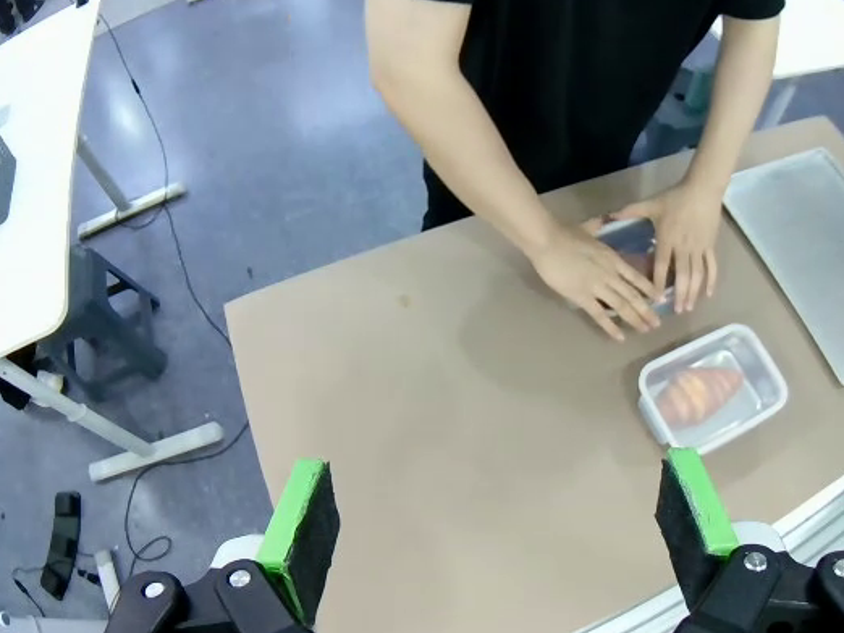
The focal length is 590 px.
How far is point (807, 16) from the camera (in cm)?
125.0
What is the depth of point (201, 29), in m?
2.50
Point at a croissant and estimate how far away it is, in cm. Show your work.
Position in the image: (697, 391)
Edge pixels: (700, 368), (700, 422)
Apparent span = 422 − 368 = 54 px
Physical span ≈ 7.1 cm
Depth = focal length × physical span / apparent span = 590 × 7.1 / 54 = 77.6 cm
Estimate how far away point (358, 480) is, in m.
0.70
